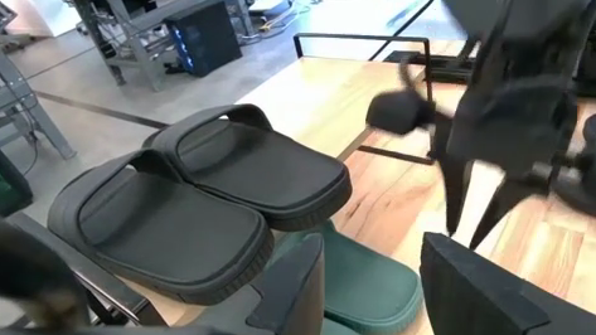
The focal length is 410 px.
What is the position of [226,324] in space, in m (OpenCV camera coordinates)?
(-0.010, 0.023, 0.061)

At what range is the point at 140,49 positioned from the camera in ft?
10.972

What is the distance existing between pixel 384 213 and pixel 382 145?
154 millimetres

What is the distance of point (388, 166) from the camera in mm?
587

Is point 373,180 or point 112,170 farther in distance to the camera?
point 373,180

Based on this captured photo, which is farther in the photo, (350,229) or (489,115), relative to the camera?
(350,229)

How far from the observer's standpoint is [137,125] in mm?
3017

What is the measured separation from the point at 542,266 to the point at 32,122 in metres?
3.161

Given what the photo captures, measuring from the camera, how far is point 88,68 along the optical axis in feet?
14.753

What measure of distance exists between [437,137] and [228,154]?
18.1cm

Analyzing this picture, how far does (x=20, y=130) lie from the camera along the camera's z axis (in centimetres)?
289.3

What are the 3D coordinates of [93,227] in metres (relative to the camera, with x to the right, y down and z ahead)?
(-0.155, 0.046, 0.326)

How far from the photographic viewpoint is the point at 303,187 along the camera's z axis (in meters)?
0.297

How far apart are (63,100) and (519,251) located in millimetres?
4193

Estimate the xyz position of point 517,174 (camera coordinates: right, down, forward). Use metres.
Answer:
(0.124, 0.004, 0.220)

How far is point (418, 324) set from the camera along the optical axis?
1.234 feet

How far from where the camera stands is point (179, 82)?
3.487 m

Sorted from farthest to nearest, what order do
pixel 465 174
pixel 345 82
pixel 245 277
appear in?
1. pixel 345 82
2. pixel 465 174
3. pixel 245 277

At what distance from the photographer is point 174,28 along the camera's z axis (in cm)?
331.3

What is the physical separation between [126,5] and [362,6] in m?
1.998

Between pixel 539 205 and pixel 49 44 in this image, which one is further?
pixel 49 44

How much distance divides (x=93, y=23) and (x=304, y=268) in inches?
156.02

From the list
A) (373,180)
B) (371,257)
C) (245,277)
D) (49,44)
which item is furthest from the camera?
(49,44)
